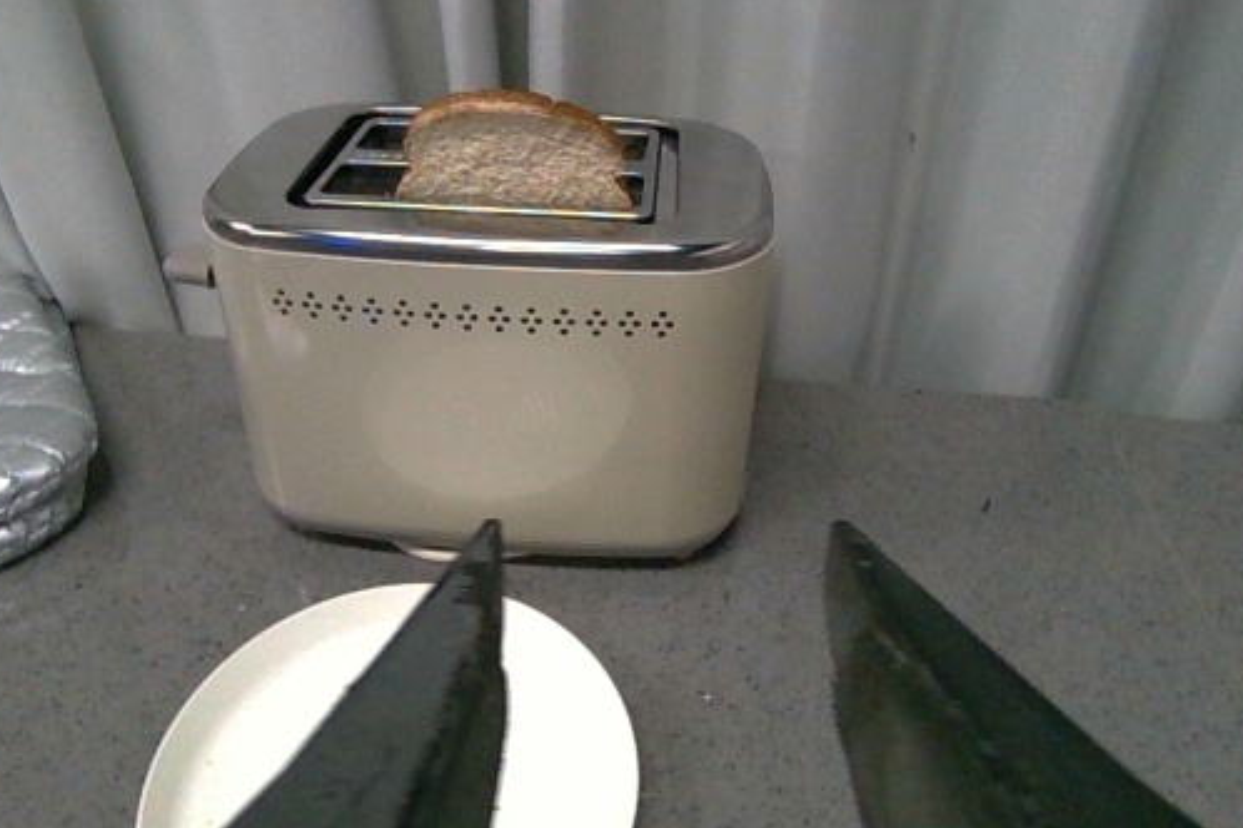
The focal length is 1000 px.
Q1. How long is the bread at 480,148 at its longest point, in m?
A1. 0.090 metres.

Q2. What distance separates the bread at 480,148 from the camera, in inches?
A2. 16.2 inches.

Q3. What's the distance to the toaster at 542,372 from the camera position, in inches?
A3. 16.7 inches.

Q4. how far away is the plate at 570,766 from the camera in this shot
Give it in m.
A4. 0.393 metres.

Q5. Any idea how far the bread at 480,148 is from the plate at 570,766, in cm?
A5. 25.2 centimetres.

